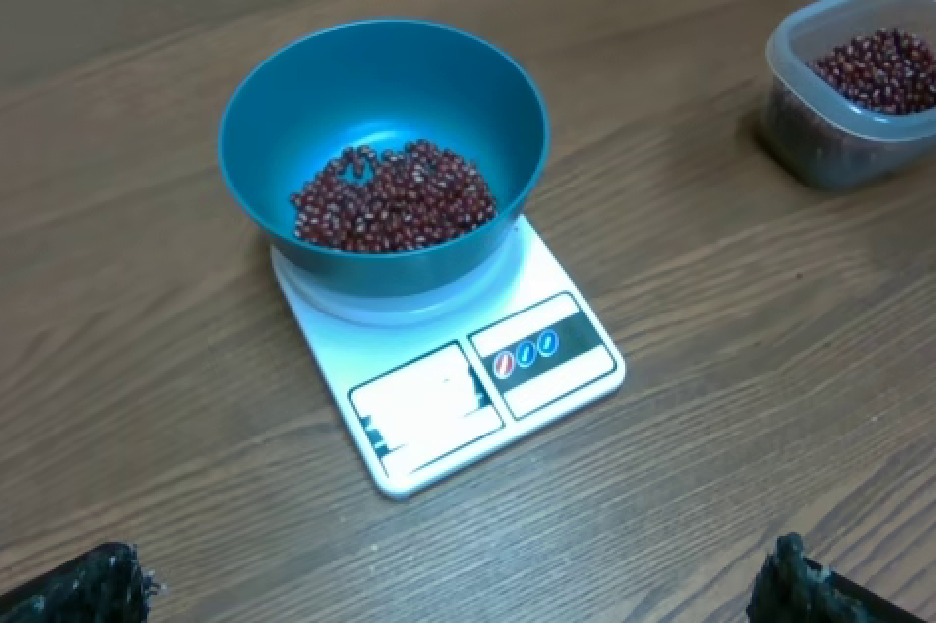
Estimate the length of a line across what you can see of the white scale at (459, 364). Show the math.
Real size ≈ 15.1 cm
Edges: (325, 380), (558, 264)
Apparent size = √((558 − 325)² + (380 − 264)²) = 260 px
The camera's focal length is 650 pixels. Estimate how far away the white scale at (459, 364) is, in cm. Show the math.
Depth = focal length × real size ÷ apparent size = 650 × 15.1 ÷ 260 = 37.8 cm
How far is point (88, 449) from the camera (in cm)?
35.4
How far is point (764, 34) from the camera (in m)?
0.527
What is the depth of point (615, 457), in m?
0.352
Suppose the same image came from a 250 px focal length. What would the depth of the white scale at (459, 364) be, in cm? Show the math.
Depth = focal length × real size ÷ apparent size = 250 × 15.1 ÷ 260 = 14.5 cm
